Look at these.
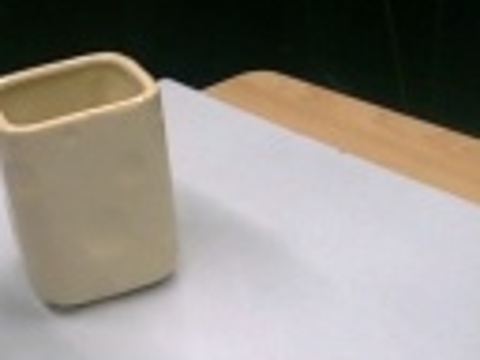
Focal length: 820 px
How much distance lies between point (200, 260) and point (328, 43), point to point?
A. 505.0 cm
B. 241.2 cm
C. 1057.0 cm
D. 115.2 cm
D.
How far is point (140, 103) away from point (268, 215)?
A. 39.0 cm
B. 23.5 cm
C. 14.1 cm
C.
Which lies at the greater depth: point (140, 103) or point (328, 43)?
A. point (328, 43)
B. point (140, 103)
A.
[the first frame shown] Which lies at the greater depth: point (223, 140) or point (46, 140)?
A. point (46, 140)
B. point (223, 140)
B.
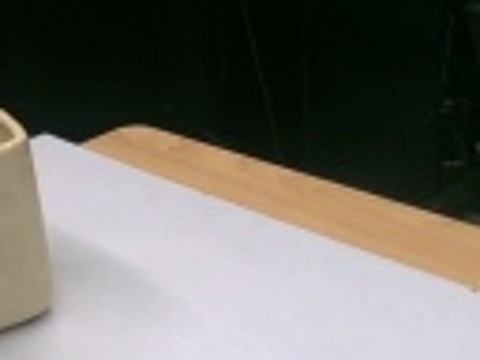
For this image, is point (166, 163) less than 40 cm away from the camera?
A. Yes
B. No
B.
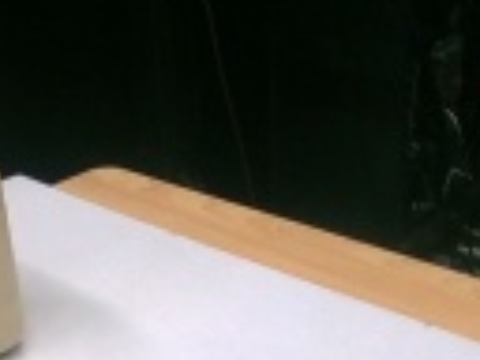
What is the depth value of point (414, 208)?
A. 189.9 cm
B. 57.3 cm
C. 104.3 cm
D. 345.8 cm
A.
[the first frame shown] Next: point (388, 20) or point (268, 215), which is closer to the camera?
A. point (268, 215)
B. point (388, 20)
A.
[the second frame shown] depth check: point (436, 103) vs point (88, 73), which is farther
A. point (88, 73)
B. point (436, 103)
B.
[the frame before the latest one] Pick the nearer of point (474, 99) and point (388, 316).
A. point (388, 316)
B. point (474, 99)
A.
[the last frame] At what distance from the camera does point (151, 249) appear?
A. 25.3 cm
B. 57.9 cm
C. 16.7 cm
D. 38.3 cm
B.
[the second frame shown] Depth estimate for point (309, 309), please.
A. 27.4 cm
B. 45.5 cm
B.
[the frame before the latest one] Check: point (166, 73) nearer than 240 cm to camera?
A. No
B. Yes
B.
